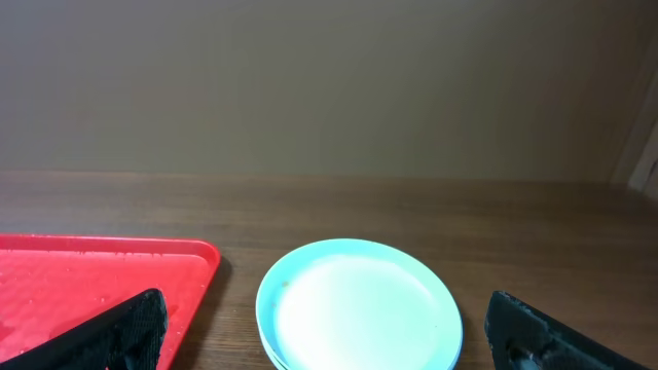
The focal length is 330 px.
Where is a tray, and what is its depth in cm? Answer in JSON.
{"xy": [69, 275], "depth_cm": 37.1}
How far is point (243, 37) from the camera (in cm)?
53.8
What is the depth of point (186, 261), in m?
0.40
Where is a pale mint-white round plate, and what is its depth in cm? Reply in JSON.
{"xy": [357, 312], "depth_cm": 32.3}
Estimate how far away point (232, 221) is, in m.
0.49
